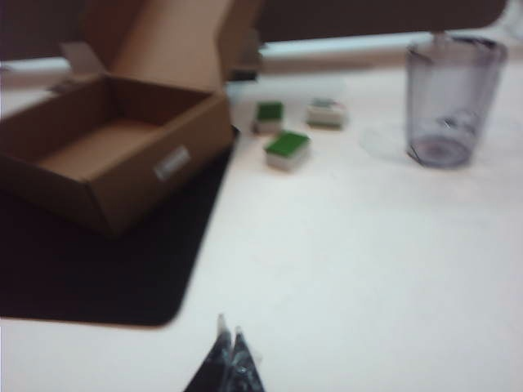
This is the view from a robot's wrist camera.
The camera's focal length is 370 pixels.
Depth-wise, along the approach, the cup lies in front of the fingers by 0.256 m.
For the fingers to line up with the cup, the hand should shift 0.162 m right.
